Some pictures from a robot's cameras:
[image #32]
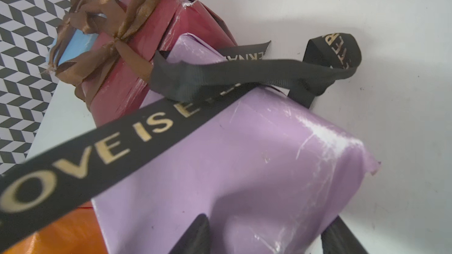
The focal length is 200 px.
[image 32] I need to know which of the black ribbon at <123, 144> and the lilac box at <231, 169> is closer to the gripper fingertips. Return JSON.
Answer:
{"value": "lilac box"}
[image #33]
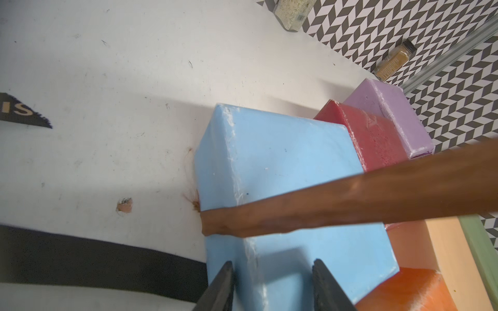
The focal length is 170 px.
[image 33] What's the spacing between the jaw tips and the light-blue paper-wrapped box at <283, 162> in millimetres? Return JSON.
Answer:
{"value_mm": 59}
